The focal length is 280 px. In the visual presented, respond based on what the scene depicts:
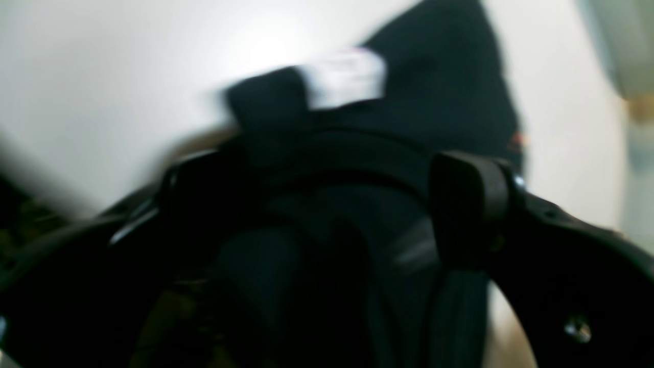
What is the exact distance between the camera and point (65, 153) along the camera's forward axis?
0.349 ft

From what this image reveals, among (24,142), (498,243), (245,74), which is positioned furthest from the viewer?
(245,74)

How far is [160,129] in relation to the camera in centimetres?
12.4

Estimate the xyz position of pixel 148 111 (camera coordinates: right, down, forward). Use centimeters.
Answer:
(-8.1, -3.4, 12.2)

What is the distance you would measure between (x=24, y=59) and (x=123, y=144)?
4.4 centimetres

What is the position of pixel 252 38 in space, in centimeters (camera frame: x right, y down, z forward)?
(-4.3, -8.0, 14.9)

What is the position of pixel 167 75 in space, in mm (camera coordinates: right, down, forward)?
(-76, -51, 127)

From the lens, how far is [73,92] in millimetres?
109

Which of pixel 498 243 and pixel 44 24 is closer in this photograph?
pixel 498 243

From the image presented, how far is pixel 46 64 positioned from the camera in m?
0.10

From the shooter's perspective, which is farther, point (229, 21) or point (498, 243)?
point (229, 21)

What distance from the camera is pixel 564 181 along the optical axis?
391 millimetres

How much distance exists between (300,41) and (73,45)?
101 mm

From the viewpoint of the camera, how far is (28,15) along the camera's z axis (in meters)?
0.10

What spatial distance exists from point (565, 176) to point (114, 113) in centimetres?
51.0

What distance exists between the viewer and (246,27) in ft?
0.48

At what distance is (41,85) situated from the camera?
0.342ft

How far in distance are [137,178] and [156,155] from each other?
12 mm

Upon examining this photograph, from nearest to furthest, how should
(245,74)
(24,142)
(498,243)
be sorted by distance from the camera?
(498,243) → (24,142) → (245,74)

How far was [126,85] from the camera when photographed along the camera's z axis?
0.389 ft

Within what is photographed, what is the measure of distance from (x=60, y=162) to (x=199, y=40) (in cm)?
7.9
